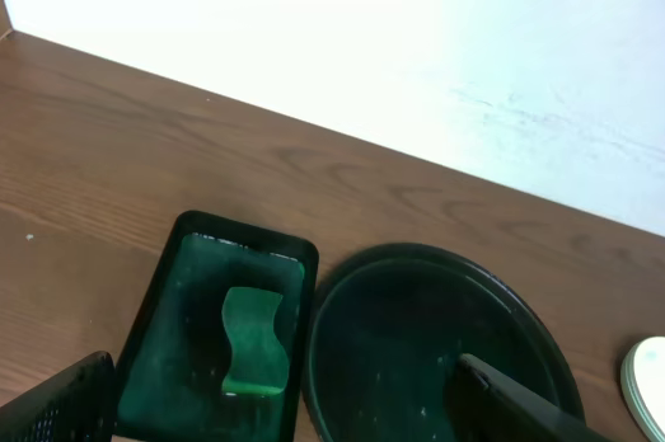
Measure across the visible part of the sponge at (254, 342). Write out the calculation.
Physical size: about 11.6 cm
Endpoints: (254, 288), (254, 394)
Size in pixels = 394 - 288 = 106 px
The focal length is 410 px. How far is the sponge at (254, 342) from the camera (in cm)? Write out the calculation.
Distance from the camera = focal length * physical size / size in pixels = 410 * 11.6 / 106 = 44.9 cm
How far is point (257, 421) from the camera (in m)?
0.431
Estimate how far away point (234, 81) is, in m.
0.691
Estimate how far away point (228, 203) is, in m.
0.591
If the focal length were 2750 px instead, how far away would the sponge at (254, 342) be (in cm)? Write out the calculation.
Distance from the camera = focal length * physical size / size in pixels = 2750 * 11.6 / 106 = 300.9 cm
